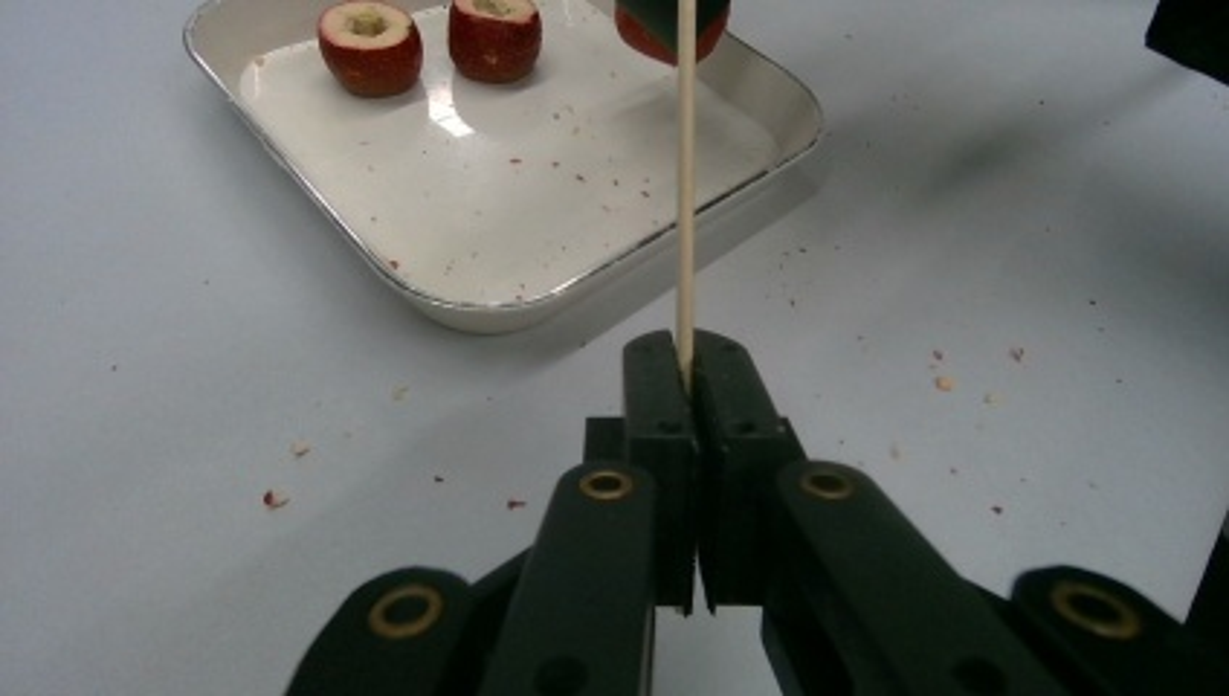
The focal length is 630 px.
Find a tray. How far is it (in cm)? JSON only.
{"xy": [494, 189], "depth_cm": 17.8}
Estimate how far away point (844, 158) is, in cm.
21.8
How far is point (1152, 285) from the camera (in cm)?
20.2
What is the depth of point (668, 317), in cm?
16.5
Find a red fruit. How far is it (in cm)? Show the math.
Position in the image: (369, 36)
Edge pixels: (324, 56), (418, 40)
Size in the image = √((418 - 324)² + (56 - 40)²) = 95 px
Actual size ≈ 2.7 cm
Depth = focal length · actual size / size in the image = 630 · 2.7 / 95 = 17.9 cm
